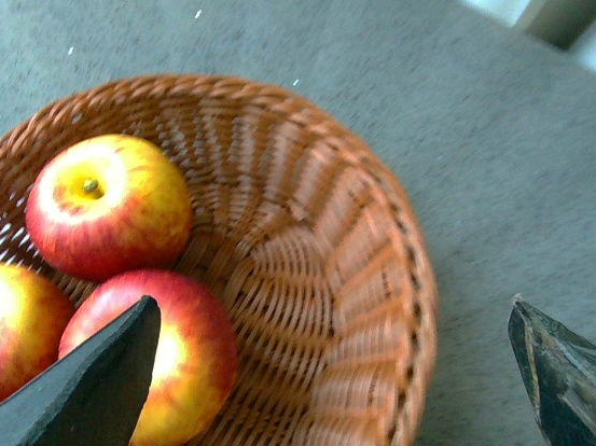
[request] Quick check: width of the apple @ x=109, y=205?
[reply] Approximately 8.0 cm.
